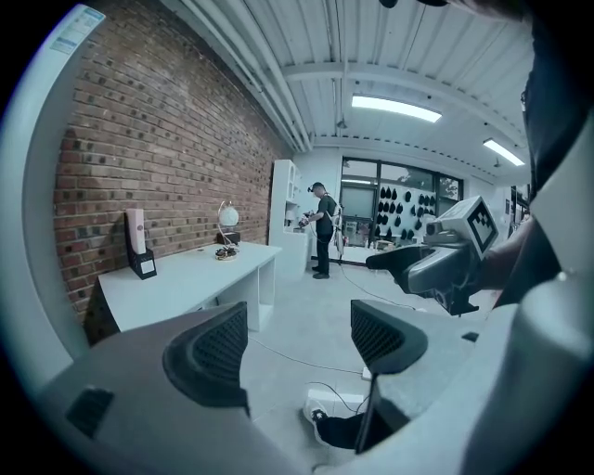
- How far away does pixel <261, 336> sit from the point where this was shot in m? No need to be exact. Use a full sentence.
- The range from the camera to pixel <261, 336> is 1.1 m.
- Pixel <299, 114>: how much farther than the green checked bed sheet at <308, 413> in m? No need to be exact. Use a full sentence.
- This photo doesn't show any green checked bed sheet.
